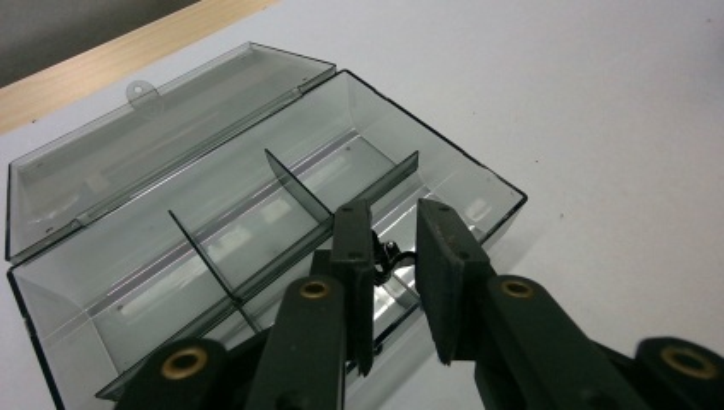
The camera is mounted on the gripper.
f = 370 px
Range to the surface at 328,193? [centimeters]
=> Its depth is about 21.8 cm.
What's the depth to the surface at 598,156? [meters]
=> Roughly 0.232 m.
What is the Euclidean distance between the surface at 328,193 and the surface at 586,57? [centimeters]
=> My estimate is 23.5 cm.
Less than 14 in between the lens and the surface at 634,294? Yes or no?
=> yes
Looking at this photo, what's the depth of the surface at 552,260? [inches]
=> Its depth is about 7.6 in.
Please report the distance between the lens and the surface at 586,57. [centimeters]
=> Roughly 28.8 cm.
